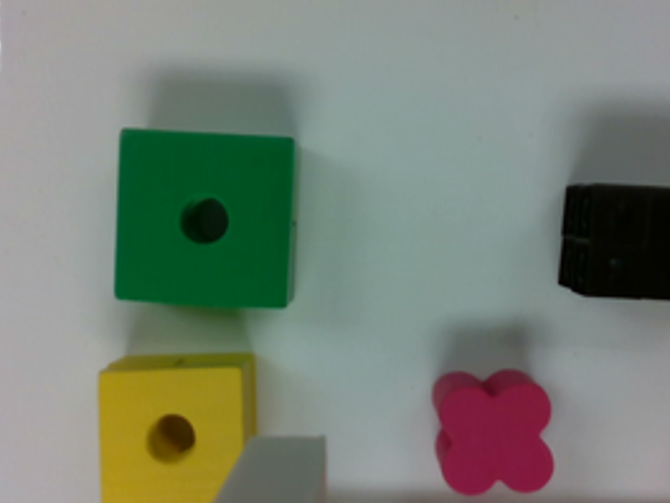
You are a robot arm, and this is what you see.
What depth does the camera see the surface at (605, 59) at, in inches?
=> That's 11.6 in.
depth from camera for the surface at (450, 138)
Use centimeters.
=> 29.7 cm or so.
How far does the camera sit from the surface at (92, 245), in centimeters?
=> It's roughly 30.4 cm from the lens.
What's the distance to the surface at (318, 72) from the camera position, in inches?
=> The camera is 11.7 in from the surface at (318, 72).
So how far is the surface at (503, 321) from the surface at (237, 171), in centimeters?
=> roughly 11.7 cm
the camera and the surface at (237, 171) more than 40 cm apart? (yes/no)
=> No.
